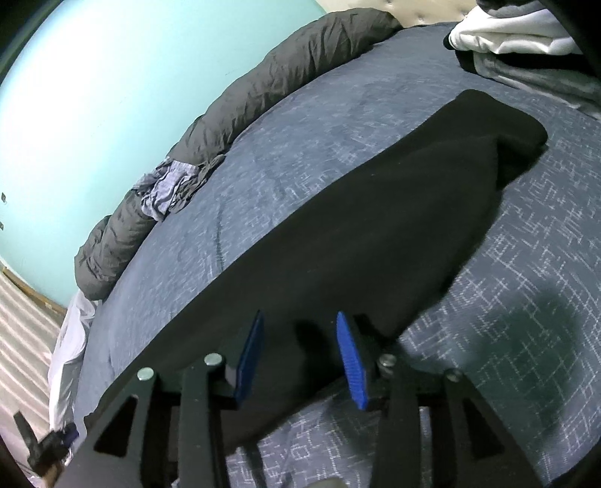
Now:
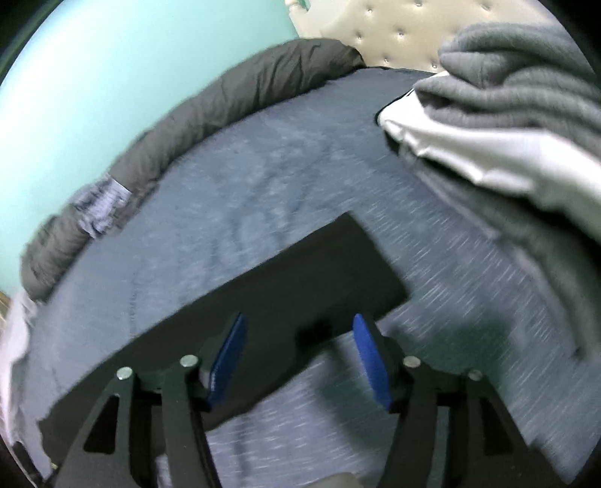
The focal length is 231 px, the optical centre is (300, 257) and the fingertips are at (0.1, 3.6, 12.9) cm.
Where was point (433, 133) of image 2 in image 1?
[504, 25]
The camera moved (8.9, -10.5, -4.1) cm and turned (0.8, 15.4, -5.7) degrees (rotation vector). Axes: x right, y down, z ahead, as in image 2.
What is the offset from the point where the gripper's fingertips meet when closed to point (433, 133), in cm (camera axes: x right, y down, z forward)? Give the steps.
In image 1: (504, 25)
Lens distortion: too large to triangulate
Estimated depth ≈ 15.8 cm
Right of the camera ≈ 11.8 cm
Down from the camera ≈ -11.0 cm
Offset = (right, down, depth) − fingertips = (11.8, -11.0, 15.8) − (0.1, 3.6, 12.9) = (11.7, -14.6, 2.9) cm
Between the fingers? no
